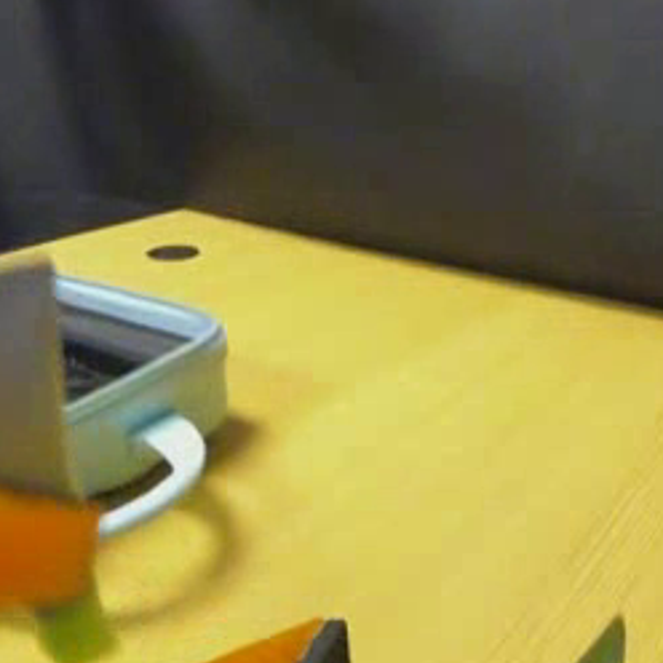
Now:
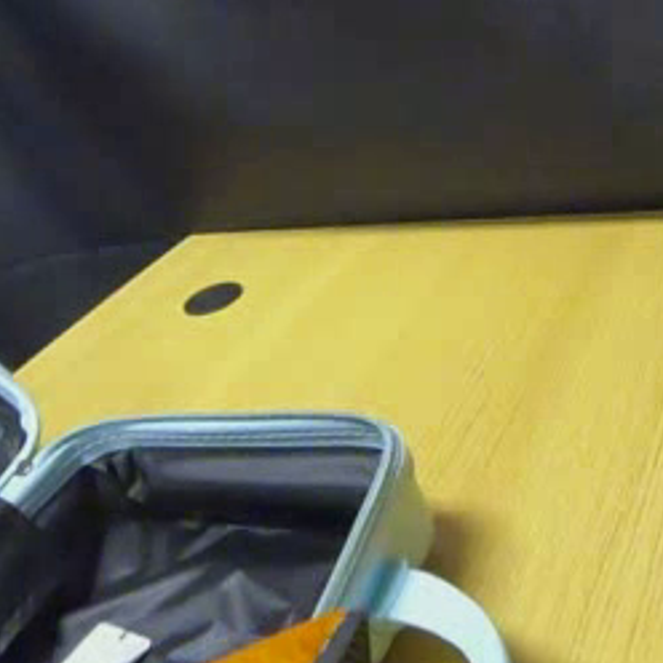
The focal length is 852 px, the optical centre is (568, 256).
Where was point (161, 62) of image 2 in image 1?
[202, 57]
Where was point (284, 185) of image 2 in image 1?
[267, 189]
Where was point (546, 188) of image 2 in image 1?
[455, 237]
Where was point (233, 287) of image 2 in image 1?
[192, 249]
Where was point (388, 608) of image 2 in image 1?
[132, 438]
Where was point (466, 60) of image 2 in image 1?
[424, 115]
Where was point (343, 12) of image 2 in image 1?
[346, 53]
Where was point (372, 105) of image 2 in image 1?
[344, 134]
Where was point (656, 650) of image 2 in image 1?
[300, 542]
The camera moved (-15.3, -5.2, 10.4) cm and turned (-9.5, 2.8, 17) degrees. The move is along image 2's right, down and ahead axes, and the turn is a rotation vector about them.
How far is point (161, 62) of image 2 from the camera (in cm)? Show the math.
In image 1: (202, 57)
Lens distortion: too large to triangulate
Depth by eye ≈ 68.9 cm
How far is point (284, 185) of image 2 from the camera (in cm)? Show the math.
In image 1: (267, 189)
Lens distortion: too large to triangulate
Depth by eye ≈ 74.5 cm
